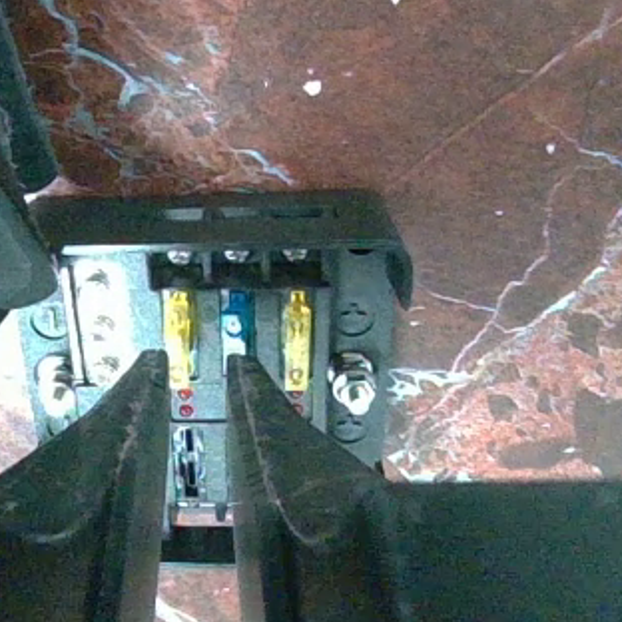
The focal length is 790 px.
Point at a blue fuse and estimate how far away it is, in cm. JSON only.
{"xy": [234, 302], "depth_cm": 16.5}
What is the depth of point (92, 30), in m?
0.17
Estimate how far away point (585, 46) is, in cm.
16.3
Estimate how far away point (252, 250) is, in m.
0.16
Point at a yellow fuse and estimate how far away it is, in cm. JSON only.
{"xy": [298, 317], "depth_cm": 16.1}
